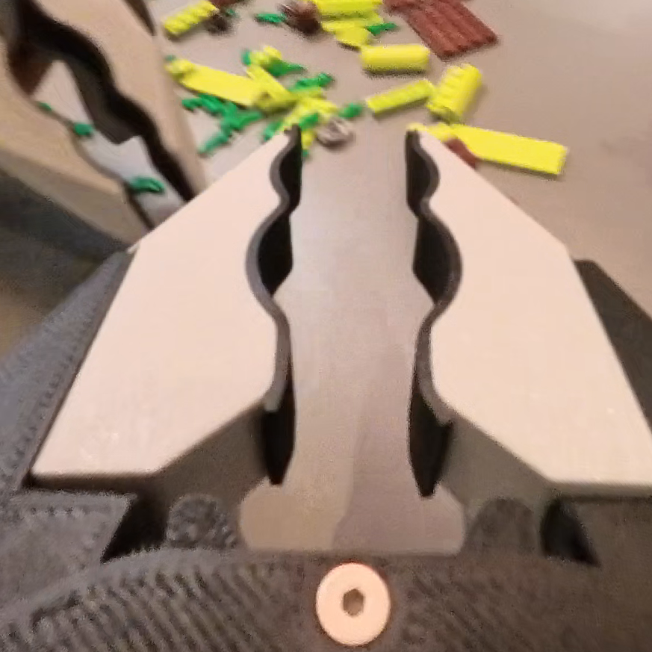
[INFO] the surface at (508, 151) to the surface at (630, 315) dist: 17 centimeters
[INFO] the surface at (473, 403) observed depth: 7 centimeters
[INFO] the surface at (630, 315) z distance from camera: 8 centimeters
[INFO] the surface at (498, 254) depth estimate: 9 centimeters
[INFO] the surface at (485, 405) distance to camera: 7 centimeters
[INFO] distance between the surface at (498, 254) and the surface at (485, 405): 3 centimeters
[INFO] the surface at (508, 151) depth value: 23 centimeters
